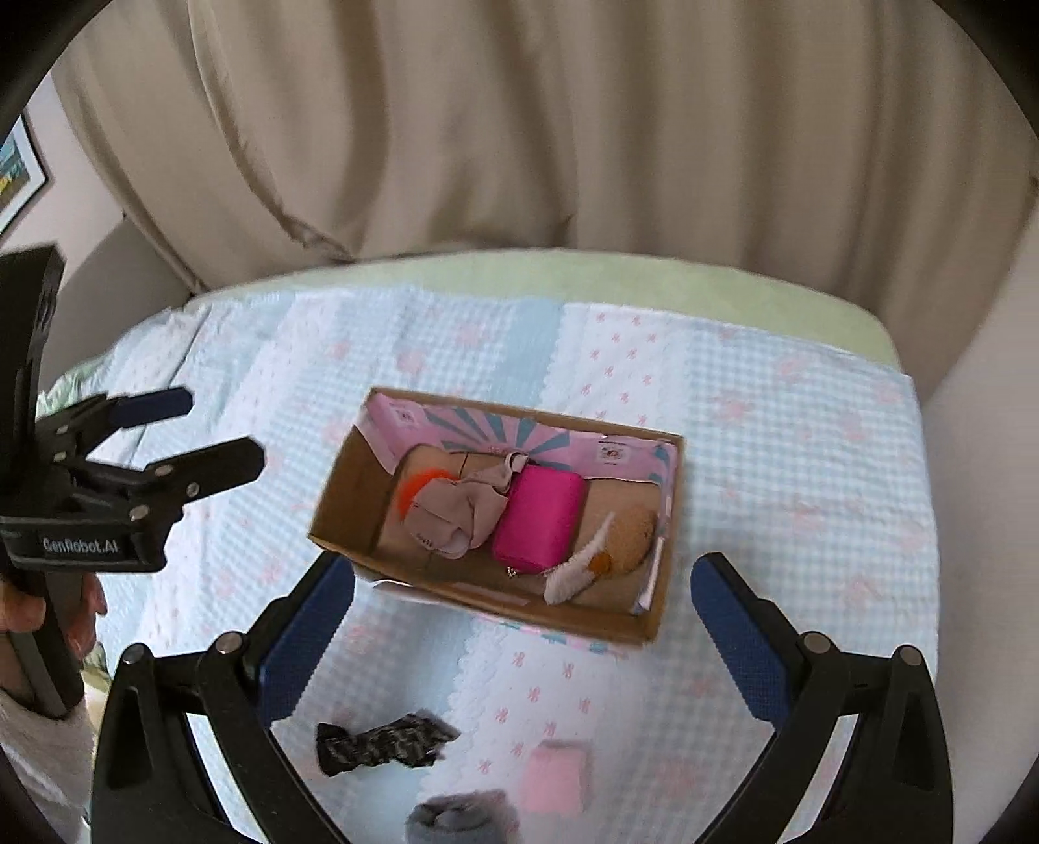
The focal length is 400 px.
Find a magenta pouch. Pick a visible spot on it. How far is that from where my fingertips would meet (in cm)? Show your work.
Where the fingertips would meet: pixel (522, 553), depth: about 12.9 cm
Magenta pouch: pixel (546, 499), depth: about 37.1 cm
Forward = object depth - fingertip depth = 37.1 - 12.9 = 24.2 cm
Right of the fingertips: about 2.4 cm
Down from the fingertips: about 1.6 cm
Straight-line distance = sqrt(forward^2 + right^2 + down^2) = sqrt(24.2^2 + 2.4^2 + 1.6^2) = 24.4 cm
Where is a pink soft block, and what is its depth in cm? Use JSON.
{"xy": [553, 783], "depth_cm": 25.0}
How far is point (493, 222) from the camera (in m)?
0.641
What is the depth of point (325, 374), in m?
0.581
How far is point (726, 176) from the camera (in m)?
0.441
